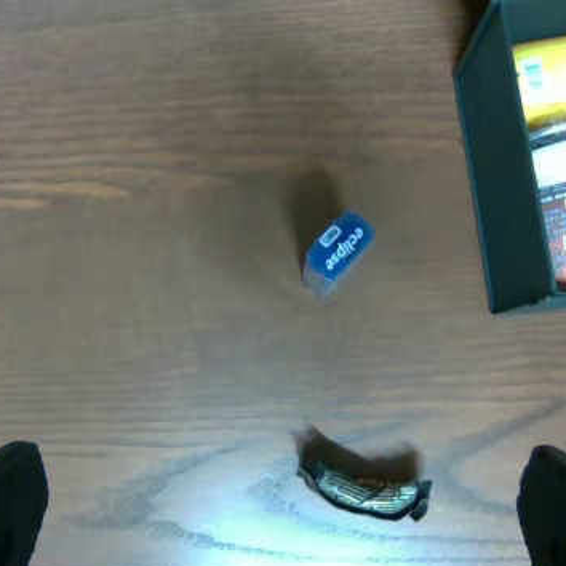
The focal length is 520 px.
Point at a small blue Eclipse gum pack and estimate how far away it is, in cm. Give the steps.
Pixel: (334, 250)
Endpoints: (319, 239), (351, 266)
Size in the image = √((351 − 319)² + (266 − 239)²) = 42 px
True size ≈ 2.3 cm
Depth = focal length × true size / size in the image = 520 × 2.3 / 42 = 28.5 cm
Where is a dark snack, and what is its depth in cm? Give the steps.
Pixel: (389, 501)
Endpoints: (308, 483), (428, 503)
Size in the image = √((428 − 308)² + (503 − 483)²) = 122 px
True size ≈ 7.5 cm
Depth = focal length × true size / size in the image = 520 × 7.5 / 122 = 32.0 cm
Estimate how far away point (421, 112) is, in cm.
37.9
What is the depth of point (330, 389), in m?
0.348
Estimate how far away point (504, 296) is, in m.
0.336
